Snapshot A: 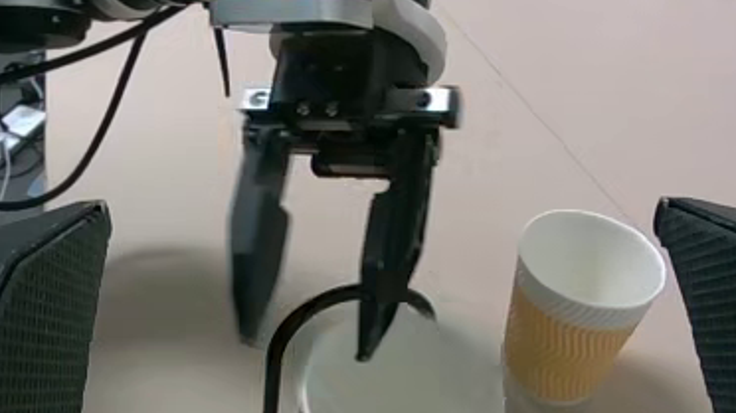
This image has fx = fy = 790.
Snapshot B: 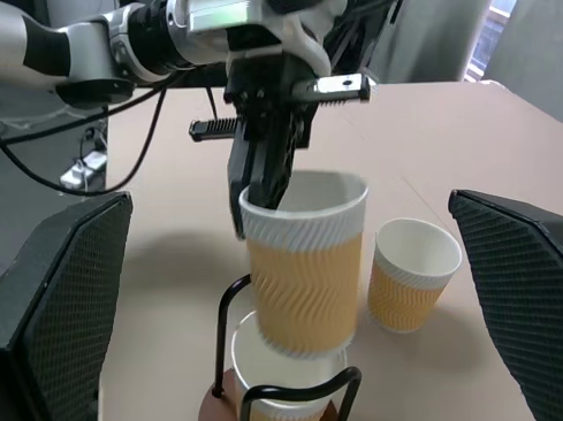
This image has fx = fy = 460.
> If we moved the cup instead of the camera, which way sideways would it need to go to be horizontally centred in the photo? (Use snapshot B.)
left
